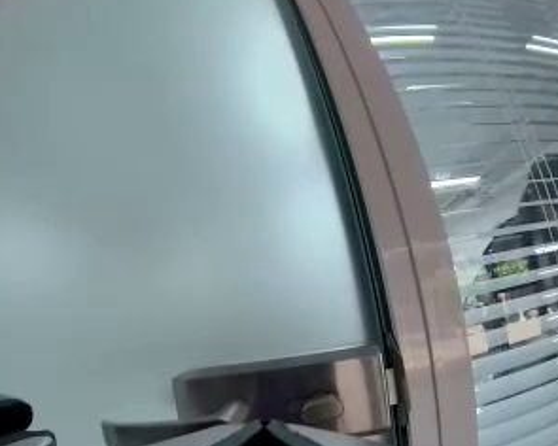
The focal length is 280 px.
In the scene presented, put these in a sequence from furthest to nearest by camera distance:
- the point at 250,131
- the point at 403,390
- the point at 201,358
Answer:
the point at 250,131
the point at 201,358
the point at 403,390

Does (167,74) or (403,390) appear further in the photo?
(167,74)

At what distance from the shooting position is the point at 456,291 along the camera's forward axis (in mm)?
192

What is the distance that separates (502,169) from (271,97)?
0.235 meters

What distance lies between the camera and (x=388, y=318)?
20.5cm

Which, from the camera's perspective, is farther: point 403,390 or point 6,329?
point 6,329

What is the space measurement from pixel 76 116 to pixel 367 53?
334 millimetres

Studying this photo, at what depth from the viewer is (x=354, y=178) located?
246mm

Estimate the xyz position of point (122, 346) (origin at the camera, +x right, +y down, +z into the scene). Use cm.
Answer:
(-14.3, 10.8, 21.9)

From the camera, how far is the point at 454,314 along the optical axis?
18.8 centimetres

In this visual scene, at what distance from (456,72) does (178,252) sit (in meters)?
0.340

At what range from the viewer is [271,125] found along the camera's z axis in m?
0.275

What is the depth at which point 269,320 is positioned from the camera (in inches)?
8.76

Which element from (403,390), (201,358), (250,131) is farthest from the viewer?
(250,131)

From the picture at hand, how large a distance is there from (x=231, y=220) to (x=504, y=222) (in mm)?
246

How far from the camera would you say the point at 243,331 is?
221 millimetres

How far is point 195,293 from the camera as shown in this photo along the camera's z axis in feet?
0.763

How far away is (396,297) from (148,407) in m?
0.231

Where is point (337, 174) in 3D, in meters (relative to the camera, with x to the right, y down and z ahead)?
(0.052, -0.044, 0.257)

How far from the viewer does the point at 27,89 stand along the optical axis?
0.336 m

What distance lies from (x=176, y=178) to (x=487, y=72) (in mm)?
353

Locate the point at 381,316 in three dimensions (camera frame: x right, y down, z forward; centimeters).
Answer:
(8.5, 7.5, 21.8)

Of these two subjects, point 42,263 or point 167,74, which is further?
point 167,74
